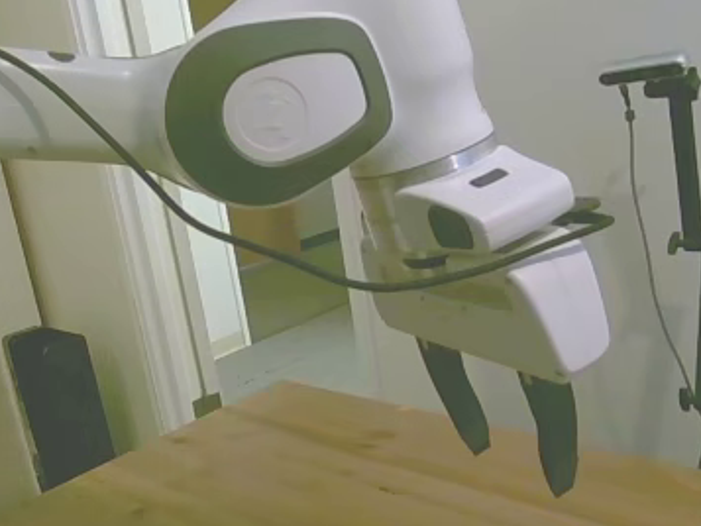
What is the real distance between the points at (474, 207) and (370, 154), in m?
0.066
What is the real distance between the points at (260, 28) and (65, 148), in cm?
15.6
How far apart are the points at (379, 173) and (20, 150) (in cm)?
20.3
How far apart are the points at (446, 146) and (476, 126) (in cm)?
2.3
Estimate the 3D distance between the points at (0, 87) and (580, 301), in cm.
33.2
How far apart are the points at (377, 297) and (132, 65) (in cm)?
22.0
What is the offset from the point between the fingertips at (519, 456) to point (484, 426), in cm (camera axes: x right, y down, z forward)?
-2.0, -1.4, 3.3
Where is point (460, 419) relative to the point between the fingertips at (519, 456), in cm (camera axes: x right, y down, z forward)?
-3.8, -2.1, 2.3
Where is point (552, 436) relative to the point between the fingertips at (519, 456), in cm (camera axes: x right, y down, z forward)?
1.0, -2.4, -6.0
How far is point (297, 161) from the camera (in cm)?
36.9
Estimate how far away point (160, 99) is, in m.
0.389
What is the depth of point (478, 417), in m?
0.551
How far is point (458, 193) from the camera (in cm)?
40.2
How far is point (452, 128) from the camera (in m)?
0.414
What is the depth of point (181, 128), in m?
0.364
